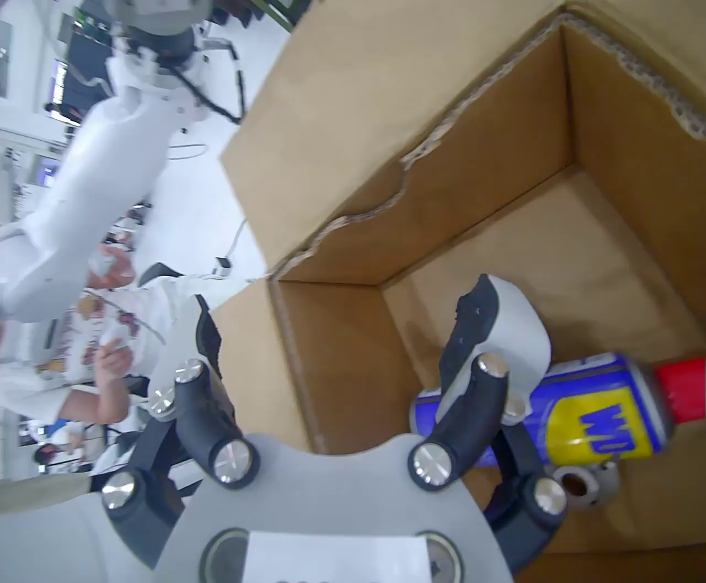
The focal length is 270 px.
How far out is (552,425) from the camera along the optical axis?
0.16m

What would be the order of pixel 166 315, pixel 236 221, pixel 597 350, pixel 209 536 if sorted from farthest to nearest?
pixel 236 221 > pixel 166 315 > pixel 597 350 > pixel 209 536

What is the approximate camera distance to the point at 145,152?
0.29m

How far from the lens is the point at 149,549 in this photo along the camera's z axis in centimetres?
5.2

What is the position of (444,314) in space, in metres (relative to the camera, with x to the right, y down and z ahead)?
(0.108, 0.036, 0.272)

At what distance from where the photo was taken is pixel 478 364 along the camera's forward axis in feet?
0.24

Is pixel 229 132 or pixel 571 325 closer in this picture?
pixel 571 325

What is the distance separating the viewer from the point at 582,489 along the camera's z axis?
174mm

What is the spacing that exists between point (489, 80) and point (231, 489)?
6.94 inches

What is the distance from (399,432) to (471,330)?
0.632ft

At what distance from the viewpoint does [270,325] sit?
0.695ft

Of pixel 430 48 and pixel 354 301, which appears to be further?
pixel 354 301

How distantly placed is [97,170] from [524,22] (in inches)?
15.25

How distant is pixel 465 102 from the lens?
0.12m

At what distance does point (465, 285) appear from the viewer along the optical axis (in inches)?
10.18

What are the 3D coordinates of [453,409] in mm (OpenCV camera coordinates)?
(31, 35, 70)

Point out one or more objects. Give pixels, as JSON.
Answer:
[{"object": "red plastic cap", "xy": [684, 390]}]

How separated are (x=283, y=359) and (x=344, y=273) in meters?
0.10
